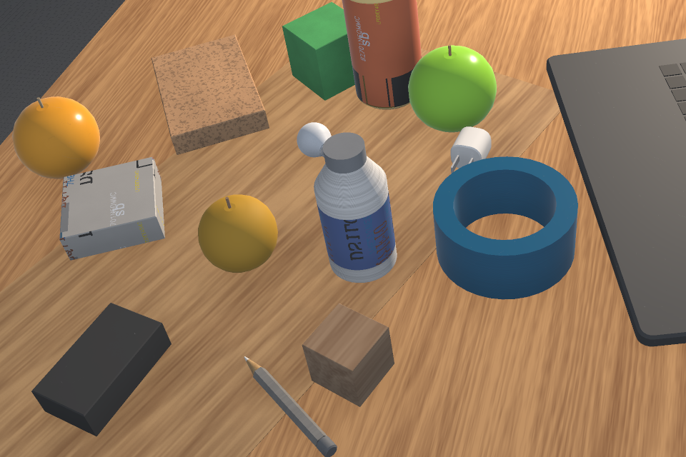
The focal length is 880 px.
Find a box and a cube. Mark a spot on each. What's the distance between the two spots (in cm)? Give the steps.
Box: at (208, 94), depth: about 85.4 cm
Cube: at (320, 51), depth: about 82.1 cm
Offset across the image: about 11.6 cm
Depth offset = 85.4 - 82.1 = 3.3 cm
Distance = sqrt(offset across the image^2 + depth offset^2) = sqrt(11.6^2 + 3.3^2) = 12.1 cm
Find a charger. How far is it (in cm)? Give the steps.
Location: (469, 147)
Edge pixels: (451, 149), (489, 149)
Span in pixels = 489 - 451 = 38 px
Physical span: about 3.3 cm
Depth = focal length * physical span / span in pixels = 880 * 3.3 / 38 = 76.4 cm
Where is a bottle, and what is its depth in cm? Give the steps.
Location: (354, 211)
Edge pixels: (319, 214), (389, 200)
Span in pixels = sqrt((389 - 319)^2 + (214 - 200)^2) = 71 px
Physical span: about 5.2 cm
Depth = focal length * physical span / span in pixels = 880 * 5.2 / 71 = 64.5 cm
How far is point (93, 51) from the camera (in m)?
0.98
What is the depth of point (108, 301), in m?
0.71
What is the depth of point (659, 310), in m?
0.61
